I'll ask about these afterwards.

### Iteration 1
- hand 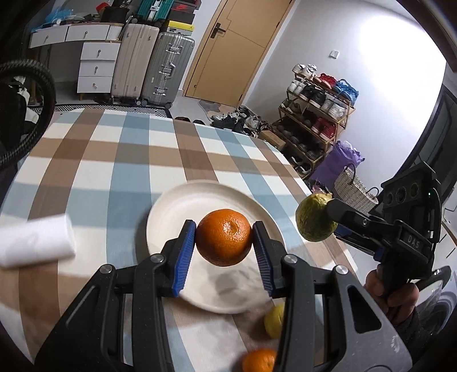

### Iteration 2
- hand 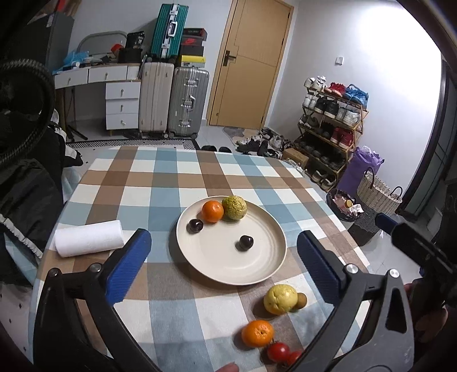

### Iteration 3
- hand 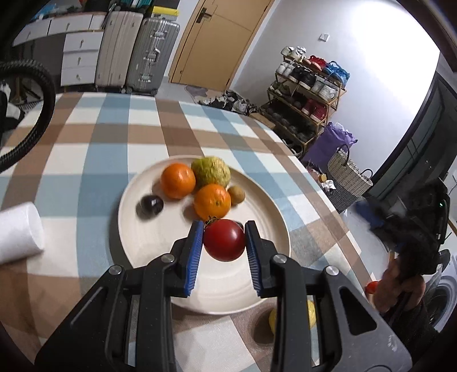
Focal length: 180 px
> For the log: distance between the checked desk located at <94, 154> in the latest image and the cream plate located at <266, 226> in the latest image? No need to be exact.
I get 289 mm.
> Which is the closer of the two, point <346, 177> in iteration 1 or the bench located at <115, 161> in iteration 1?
The bench located at <115, 161> in iteration 1, I think.
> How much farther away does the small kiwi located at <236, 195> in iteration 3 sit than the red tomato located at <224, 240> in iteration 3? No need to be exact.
147 mm behind.
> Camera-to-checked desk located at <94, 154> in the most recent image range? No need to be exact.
219 mm.
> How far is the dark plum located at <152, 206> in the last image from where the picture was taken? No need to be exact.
That's 183 mm.
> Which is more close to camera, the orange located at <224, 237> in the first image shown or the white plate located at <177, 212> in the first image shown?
That's the orange.
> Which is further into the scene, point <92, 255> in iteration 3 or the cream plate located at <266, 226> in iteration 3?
the cream plate located at <266, 226> in iteration 3
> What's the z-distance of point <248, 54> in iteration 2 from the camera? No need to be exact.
Looks like 1945 mm.
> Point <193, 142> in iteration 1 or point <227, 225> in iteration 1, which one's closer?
The nearer one is point <227, 225> in iteration 1.
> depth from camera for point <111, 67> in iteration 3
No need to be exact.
I'd say 1113 mm.
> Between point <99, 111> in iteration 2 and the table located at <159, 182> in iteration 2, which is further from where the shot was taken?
Point <99, 111> in iteration 2, I'd say.
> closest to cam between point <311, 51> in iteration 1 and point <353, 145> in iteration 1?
Looks like point <353, 145> in iteration 1.
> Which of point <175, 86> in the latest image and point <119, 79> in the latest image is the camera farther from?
Point <175, 86> in the latest image is further away.
